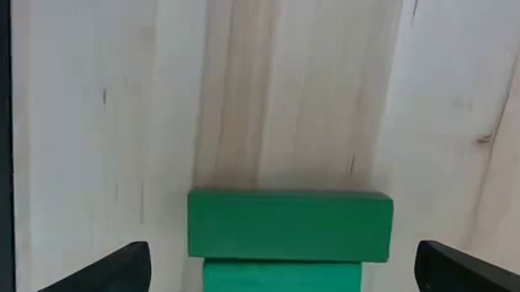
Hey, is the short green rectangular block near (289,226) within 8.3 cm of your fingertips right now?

Yep.

